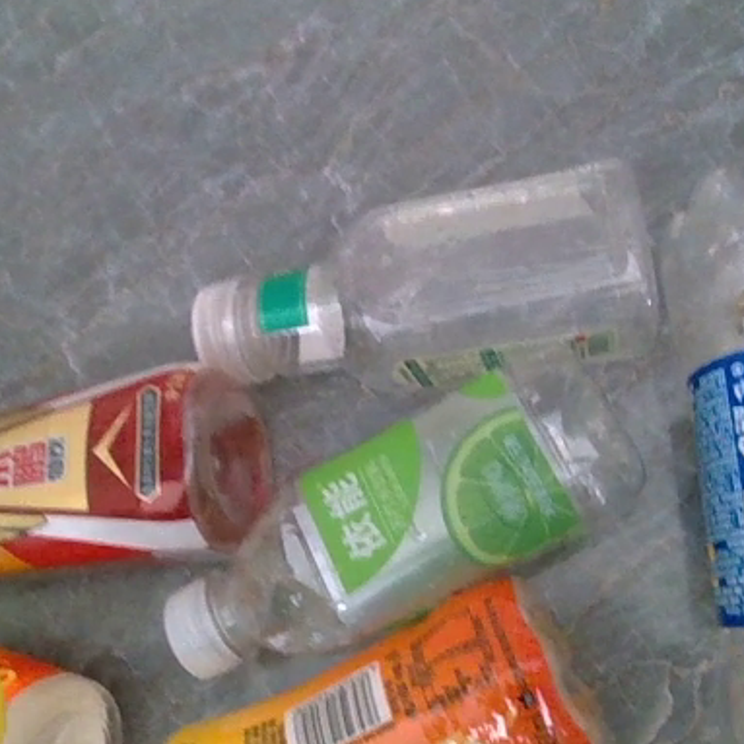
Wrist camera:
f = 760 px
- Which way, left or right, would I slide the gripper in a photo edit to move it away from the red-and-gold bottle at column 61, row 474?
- Right.
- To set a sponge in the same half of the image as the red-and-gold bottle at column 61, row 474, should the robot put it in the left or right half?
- Left.
